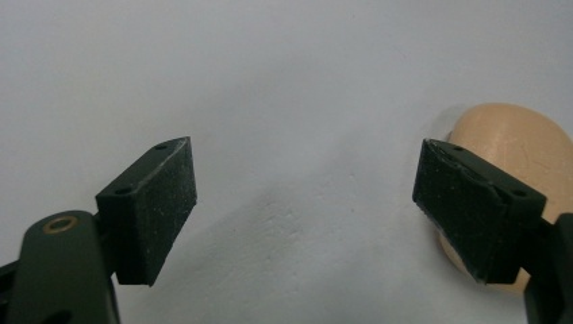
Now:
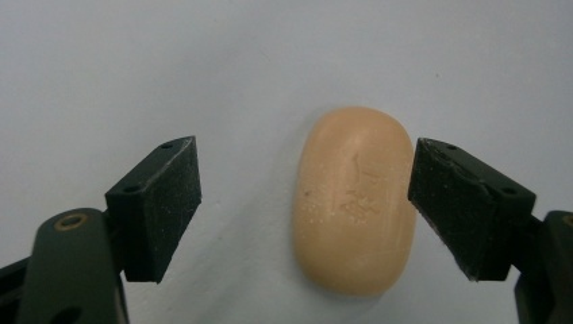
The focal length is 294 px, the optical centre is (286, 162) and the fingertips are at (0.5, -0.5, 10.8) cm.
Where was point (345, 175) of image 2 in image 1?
[513, 161]
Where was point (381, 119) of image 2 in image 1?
[533, 116]
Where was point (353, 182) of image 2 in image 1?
[523, 169]
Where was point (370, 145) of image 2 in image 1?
[533, 137]
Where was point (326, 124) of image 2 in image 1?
[473, 118]
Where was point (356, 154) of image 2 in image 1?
[522, 143]
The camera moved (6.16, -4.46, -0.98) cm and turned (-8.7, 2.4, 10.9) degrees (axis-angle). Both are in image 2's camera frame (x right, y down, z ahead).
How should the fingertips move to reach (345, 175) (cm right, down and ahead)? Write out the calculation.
Same point in image 1: (513, 161)
Lens distortion: small
With the camera's turn undone = (513, 161) rotated by (8.7, -2.4, -10.9) degrees = (490, 75)
Shift in x = 490 − 345 = 145 px
Pixels from centre = 490 − 286 = 204 px
Depth = (focal length × move right − pixels from centre × move ahead) / shift = (294 × 6.16 − 204 × (-0.98)) / 145 = (1811.04 − (-199.92)) / 145 = 2010.96 / 145 = 13.9 cm
Right of the camera = (x − centre x) × depth / focal length = (345 − 286) × 13.9 / 294 = 2.8 cm
Down from the camera = (y − centre y) × depth / focal length = (175 − 162) × 13.9 / 294 = 0.6 cm
From the fingertips = (right, down, depth) − fingertips = (2.8, 0.6, 13.9) − (0.5, -0.5, 10.8) = (2.3, 1.1, 3.1) cm
Is that point where the fingertips would close? no
